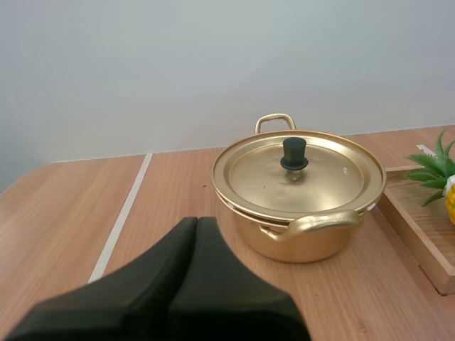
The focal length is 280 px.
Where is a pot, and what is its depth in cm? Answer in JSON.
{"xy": [299, 190], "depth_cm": 25.2}
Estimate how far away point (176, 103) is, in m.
0.457
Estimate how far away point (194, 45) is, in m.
0.408
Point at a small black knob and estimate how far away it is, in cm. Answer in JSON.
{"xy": [294, 160], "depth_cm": 27.3}
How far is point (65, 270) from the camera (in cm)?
29.1
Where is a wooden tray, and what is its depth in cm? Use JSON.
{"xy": [425, 229], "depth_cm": 28.4}
